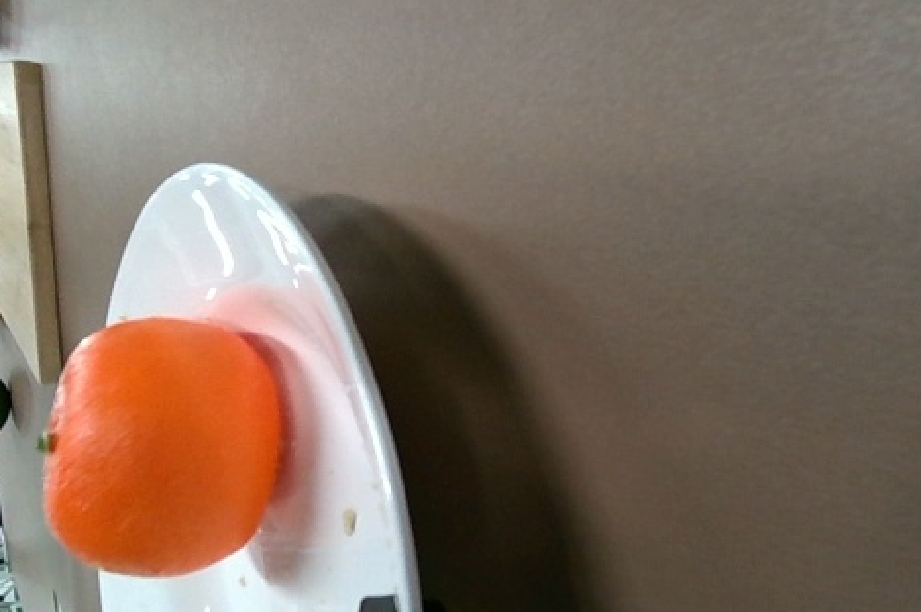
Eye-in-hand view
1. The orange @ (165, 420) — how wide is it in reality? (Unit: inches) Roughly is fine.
2 in.
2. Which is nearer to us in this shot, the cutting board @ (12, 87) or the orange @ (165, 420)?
The orange.
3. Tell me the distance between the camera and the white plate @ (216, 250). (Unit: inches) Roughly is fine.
8 in.
